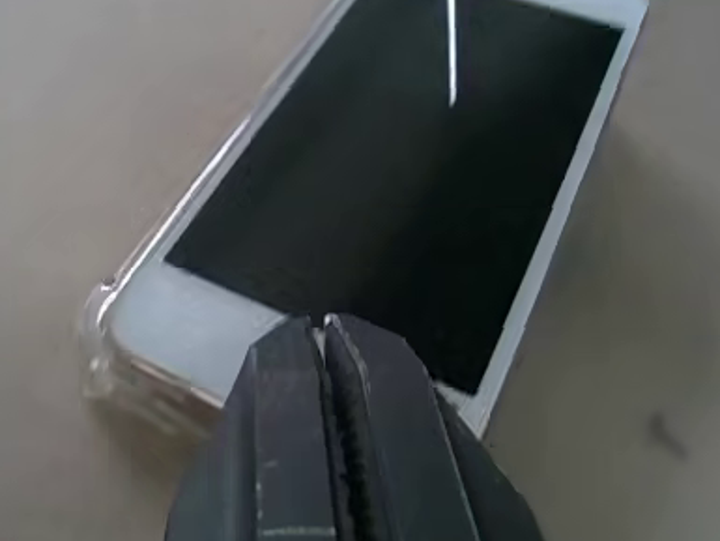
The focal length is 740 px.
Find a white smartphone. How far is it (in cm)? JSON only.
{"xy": [393, 190], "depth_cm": 12.2}
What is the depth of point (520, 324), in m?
0.108
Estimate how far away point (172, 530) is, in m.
0.064
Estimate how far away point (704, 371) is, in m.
0.124
